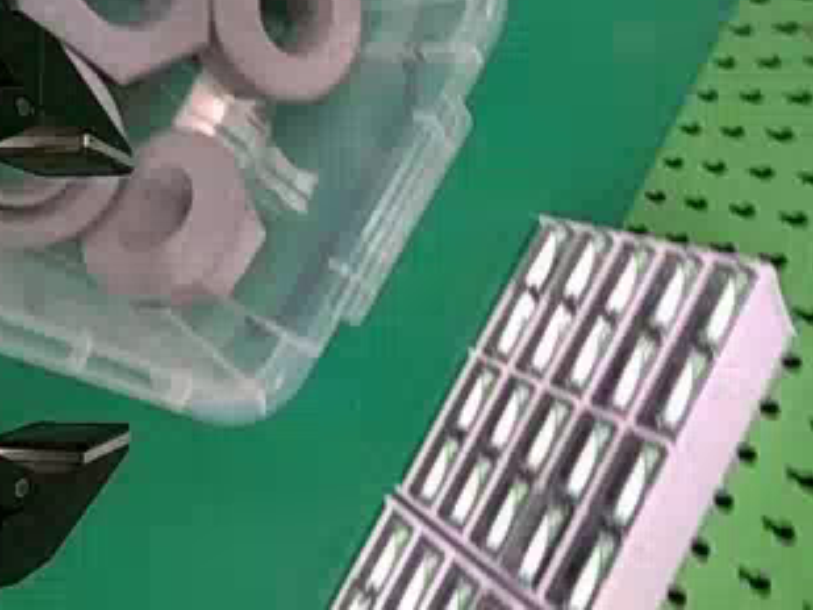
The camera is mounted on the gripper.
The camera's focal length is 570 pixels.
From the image, the width of the gray nut located at x=174, y=243 is estimated at 7.4 centimeters.
